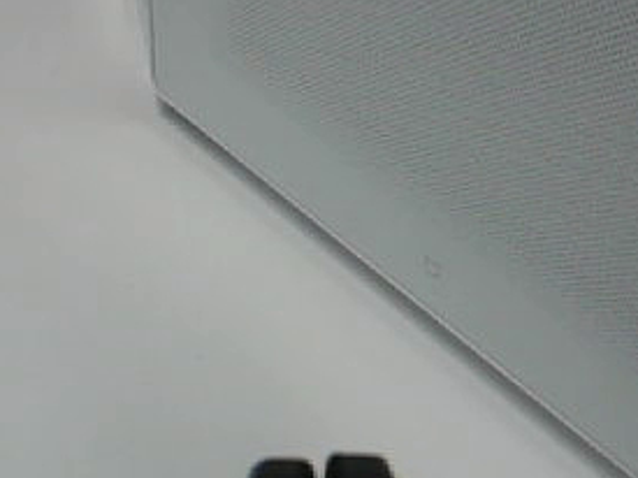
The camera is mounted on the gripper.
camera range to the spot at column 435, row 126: 38.6 centimeters.
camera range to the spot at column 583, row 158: 33.9 centimeters.
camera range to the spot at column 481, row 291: 41.4 centimeters.
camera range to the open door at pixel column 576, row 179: 34.6 centimeters.
